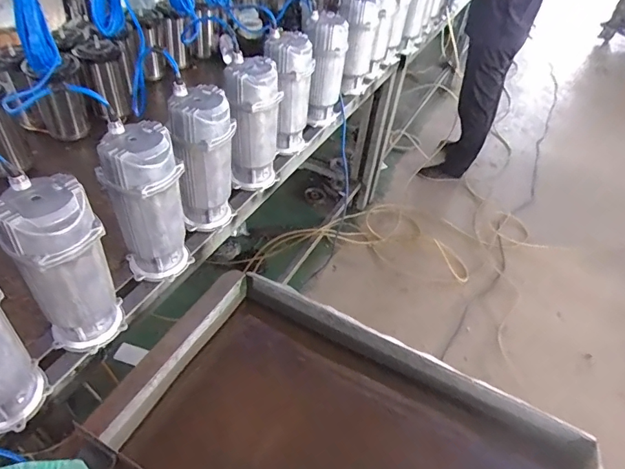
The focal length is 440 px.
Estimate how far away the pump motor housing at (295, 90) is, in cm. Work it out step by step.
Endpoints: (277, 28), (294, 153)
Physical size ≈ 33.9 cm
Apparent size = √((294 − 277)² + (153 − 28)²) = 126 px
Distance = focal length × physical size / apparent size = 440 × 33.9 / 126 = 118.4 cm
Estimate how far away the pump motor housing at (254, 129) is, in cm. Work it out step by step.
Endpoints: (250, 57), (262, 189)
Physical size ≈ 33.1 cm
Apparent size = √((262 − 250)² + (189 − 57)²) = 133 px
Distance = focal length × physical size / apparent size = 440 × 33.1 / 133 = 109.5 cm
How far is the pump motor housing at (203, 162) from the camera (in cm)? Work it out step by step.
Endpoints: (200, 84), (208, 231)
Physical size ≈ 32.0 cm
Apparent size = √((208 − 200)² + (231 − 84)²) = 147 px
Distance = focal length × physical size / apparent size = 440 × 32.0 / 147 = 95.8 cm
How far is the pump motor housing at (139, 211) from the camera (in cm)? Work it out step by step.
Endpoints: (118, 121), (175, 276)
Physical size ≈ 32.1 cm
Apparent size = √((175 − 118)² + (276 − 121)²) = 165 px
Distance = focal length × physical size / apparent size = 440 × 32.1 / 165 = 85.6 cm
